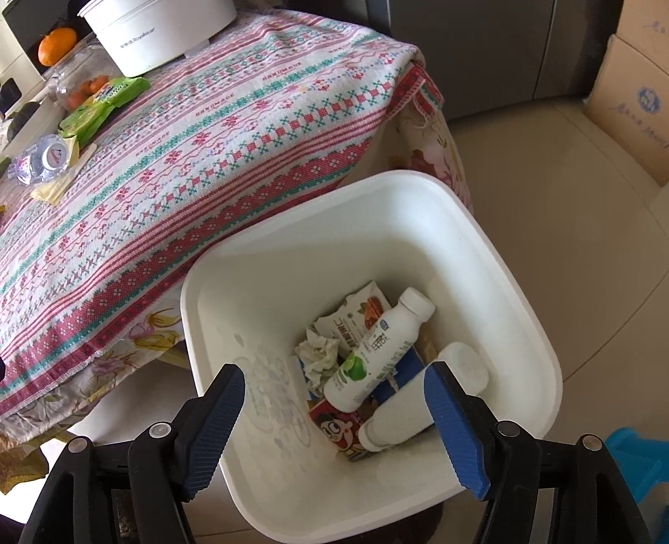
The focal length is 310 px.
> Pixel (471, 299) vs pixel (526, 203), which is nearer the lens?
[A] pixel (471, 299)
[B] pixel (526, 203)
[A] pixel (471, 299)
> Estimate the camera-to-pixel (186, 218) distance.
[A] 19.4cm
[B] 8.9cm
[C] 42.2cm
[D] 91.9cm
[A] 19.4cm
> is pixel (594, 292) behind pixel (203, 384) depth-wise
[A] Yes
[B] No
[A] Yes
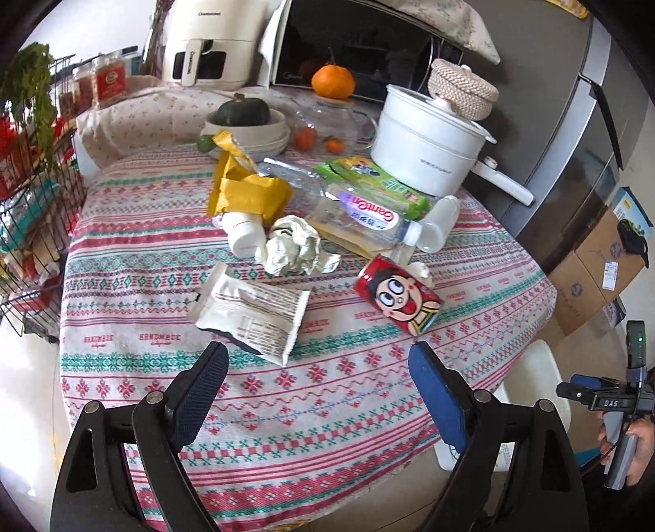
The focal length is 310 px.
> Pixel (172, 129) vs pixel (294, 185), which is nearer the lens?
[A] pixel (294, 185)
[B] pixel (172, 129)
[A] pixel (294, 185)
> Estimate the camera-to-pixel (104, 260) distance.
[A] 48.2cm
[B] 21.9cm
[B] 21.9cm
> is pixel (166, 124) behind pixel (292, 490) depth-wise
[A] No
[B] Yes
[B] Yes
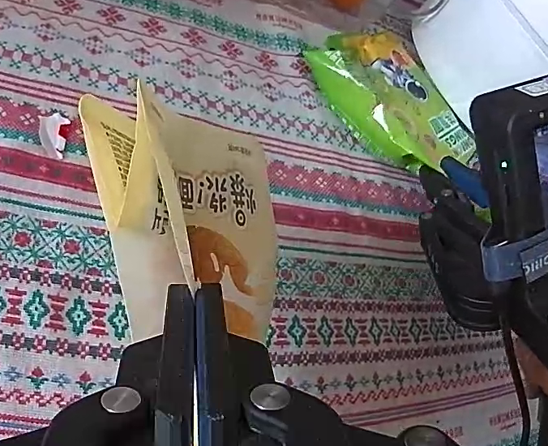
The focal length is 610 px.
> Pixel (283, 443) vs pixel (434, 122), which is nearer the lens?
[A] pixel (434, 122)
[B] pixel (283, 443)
[B] pixel (283, 443)
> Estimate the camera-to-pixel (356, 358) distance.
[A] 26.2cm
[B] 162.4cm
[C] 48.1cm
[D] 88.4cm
[A] 26.2cm
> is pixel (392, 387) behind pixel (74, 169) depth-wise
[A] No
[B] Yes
[B] Yes
